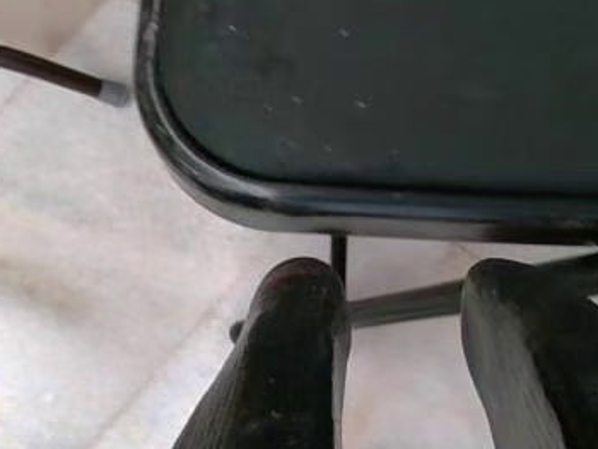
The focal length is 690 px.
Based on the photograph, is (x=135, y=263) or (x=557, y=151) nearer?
(x=557, y=151)

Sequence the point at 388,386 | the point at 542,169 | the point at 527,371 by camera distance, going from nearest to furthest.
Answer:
the point at 527,371 < the point at 542,169 < the point at 388,386

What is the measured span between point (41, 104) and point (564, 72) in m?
0.613

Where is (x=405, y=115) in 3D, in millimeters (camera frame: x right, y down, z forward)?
(47, -48, 302)

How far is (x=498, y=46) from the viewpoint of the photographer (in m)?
0.308

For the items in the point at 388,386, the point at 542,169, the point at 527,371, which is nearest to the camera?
the point at 527,371

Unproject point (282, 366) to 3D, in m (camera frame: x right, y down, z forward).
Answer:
(-0.002, 0.014, 0.068)

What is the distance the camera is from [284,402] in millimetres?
64

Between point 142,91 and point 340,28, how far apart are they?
0.093 meters

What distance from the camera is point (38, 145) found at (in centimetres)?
75.6

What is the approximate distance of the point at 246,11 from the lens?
1.035 feet

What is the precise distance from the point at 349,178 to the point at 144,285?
1.514 ft

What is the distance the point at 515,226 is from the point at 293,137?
0.340ft

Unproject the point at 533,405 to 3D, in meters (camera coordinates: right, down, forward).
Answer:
(0.024, 0.019, 0.070)

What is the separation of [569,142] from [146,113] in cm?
18.7

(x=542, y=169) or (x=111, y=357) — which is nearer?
(x=542, y=169)

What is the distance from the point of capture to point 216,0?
1.042 feet

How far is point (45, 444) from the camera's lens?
2.237 feet

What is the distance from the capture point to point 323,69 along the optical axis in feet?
1.013

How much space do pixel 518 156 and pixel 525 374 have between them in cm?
23.7

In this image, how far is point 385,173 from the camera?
0.295m

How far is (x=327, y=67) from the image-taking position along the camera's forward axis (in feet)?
1.013
